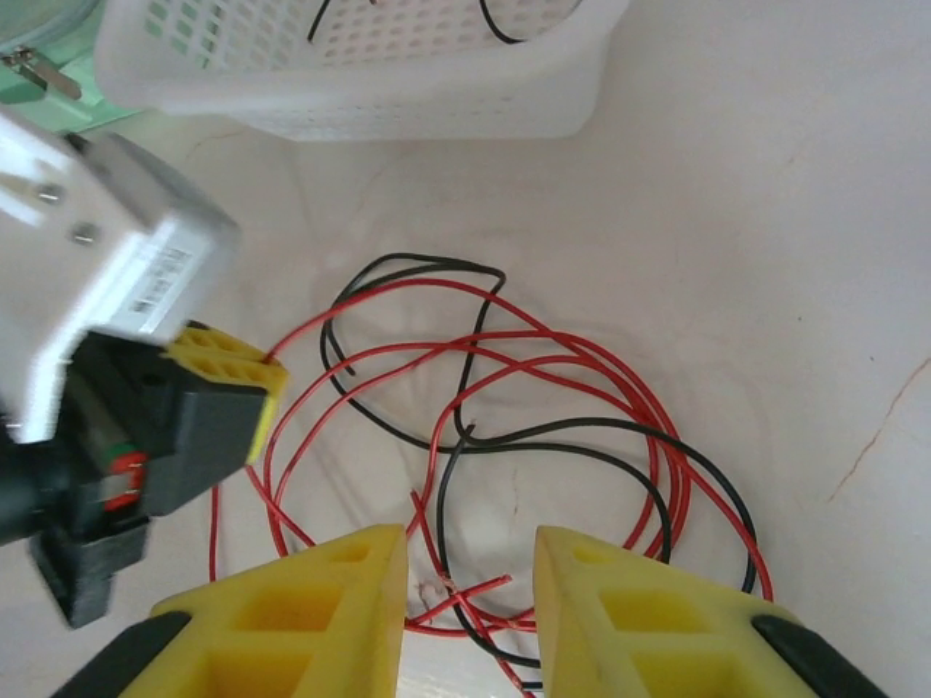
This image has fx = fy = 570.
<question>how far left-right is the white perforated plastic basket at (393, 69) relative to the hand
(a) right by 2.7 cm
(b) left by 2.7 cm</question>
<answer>b</answer>
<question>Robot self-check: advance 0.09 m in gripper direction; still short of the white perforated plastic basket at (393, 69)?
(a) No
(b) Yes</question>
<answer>b</answer>
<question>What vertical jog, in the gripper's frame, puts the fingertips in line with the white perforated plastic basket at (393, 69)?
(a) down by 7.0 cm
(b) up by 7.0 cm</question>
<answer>b</answer>
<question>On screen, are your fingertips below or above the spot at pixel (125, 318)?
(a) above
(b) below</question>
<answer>b</answer>
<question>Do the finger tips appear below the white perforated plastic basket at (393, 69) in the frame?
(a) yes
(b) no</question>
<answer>a</answer>
